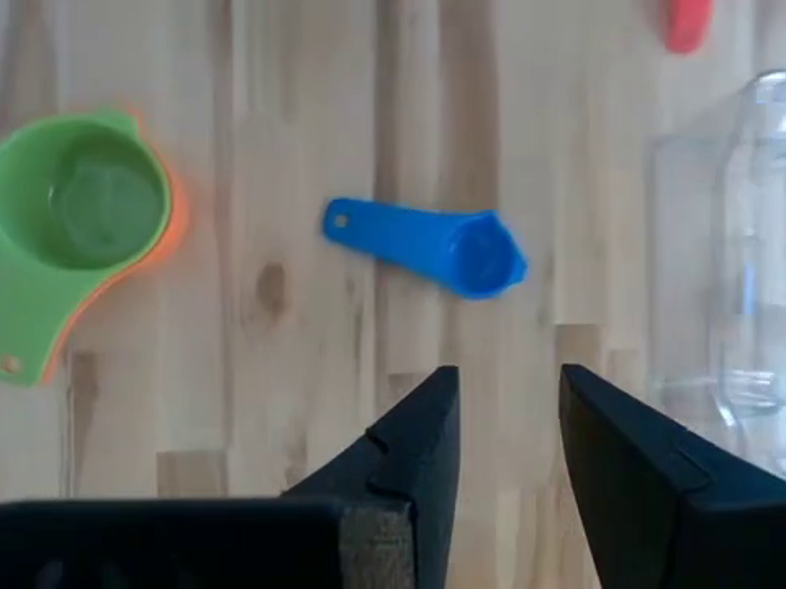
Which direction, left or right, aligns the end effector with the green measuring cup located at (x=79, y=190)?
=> left
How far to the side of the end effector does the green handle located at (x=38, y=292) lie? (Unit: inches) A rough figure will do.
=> 9 left
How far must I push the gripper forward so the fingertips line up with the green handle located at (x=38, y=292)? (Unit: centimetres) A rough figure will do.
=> 15
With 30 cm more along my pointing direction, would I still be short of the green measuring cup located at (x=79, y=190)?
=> no
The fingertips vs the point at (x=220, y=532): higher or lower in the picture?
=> higher
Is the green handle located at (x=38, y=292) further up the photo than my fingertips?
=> yes
